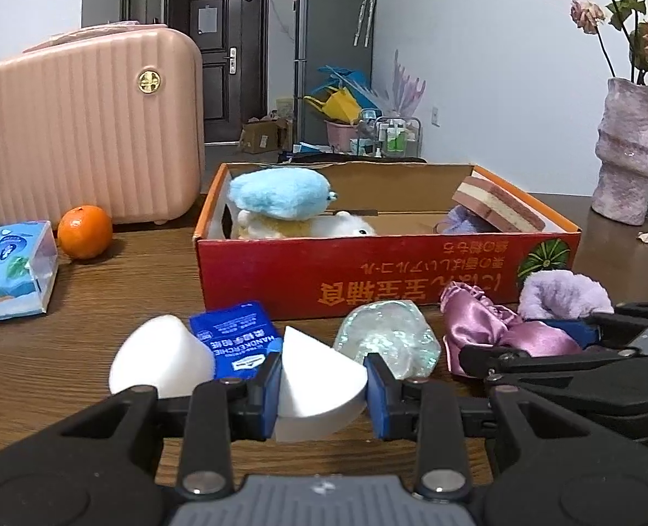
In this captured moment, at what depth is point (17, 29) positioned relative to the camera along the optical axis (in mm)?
1788

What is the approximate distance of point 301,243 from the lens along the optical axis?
11.06 inches

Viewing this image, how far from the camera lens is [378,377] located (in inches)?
4.80

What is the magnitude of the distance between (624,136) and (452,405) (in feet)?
2.150

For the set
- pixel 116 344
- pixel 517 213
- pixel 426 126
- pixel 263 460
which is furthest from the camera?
pixel 426 126

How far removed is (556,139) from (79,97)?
45.50 inches

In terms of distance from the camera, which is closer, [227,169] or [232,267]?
[232,267]

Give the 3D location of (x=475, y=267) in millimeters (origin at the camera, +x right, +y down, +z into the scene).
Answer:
(120, 3, 312)

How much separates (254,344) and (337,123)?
2.578 meters

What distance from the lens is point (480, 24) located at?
1304mm

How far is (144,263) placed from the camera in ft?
1.285

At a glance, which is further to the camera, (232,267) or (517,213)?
(517,213)

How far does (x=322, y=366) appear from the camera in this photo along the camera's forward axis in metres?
0.144

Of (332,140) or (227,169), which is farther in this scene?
(332,140)

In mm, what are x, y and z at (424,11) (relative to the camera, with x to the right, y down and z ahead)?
(515, -1300, 1787)

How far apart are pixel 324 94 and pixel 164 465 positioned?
9.177 ft

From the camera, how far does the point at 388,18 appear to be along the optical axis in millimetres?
2323

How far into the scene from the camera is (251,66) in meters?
4.223

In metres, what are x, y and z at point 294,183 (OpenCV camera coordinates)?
(-0.023, -0.063, 0.320)

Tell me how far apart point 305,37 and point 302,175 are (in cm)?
276.9

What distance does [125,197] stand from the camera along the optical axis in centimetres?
43.8

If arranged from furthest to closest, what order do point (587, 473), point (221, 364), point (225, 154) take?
point (225, 154) → point (221, 364) → point (587, 473)

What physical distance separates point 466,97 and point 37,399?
1.694 meters
